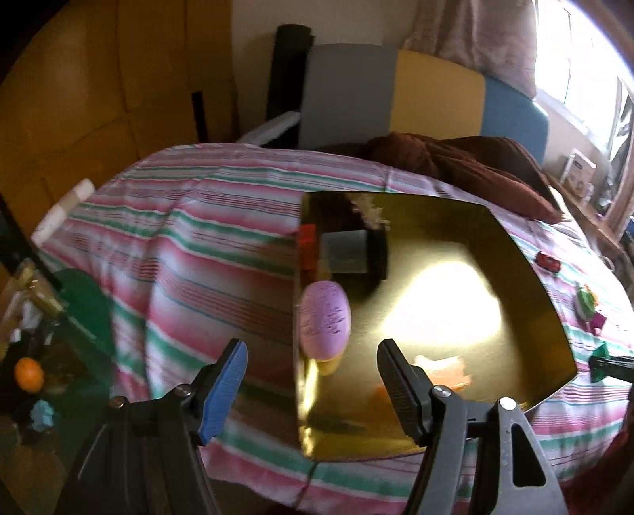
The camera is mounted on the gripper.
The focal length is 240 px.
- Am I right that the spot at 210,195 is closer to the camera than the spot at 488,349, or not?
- nope
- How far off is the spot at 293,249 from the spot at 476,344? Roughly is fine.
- 24 cm
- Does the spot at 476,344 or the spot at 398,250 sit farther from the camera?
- the spot at 398,250
